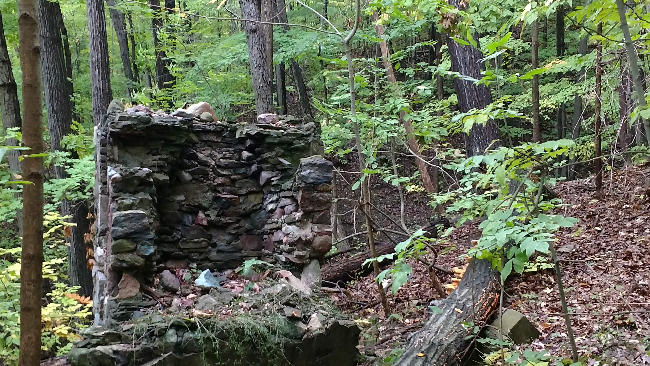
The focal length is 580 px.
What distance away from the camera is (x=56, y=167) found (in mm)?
10040

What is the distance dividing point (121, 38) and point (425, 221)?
28.2 ft

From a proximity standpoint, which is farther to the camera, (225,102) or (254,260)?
(225,102)

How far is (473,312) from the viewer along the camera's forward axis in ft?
16.8

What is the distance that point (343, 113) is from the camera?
7.45 metres

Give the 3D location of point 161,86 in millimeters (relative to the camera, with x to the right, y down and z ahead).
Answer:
(-3835, -2243, 13360)

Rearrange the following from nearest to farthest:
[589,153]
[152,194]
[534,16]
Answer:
[534,16]
[152,194]
[589,153]

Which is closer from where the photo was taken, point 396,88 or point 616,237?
point 616,237

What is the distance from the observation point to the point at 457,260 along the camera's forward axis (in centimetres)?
748

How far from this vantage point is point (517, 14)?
3.77m

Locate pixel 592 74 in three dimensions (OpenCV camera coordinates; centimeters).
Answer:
(350, -142, 768)

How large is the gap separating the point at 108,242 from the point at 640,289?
5.09 metres

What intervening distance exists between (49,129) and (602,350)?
8.85 metres

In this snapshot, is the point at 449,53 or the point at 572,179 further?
the point at 572,179

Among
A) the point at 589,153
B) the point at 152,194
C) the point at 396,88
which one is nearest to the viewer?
the point at 152,194

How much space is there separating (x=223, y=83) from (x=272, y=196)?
6388mm

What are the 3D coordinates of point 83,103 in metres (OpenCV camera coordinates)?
(-6.88, -2.25, 16.19)

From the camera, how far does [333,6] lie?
16304 mm

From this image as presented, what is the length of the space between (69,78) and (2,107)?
6.34 feet

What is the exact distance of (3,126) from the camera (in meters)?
9.41

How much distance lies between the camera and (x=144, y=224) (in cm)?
587

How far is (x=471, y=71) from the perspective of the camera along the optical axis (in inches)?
320

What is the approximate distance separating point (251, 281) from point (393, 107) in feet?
9.82
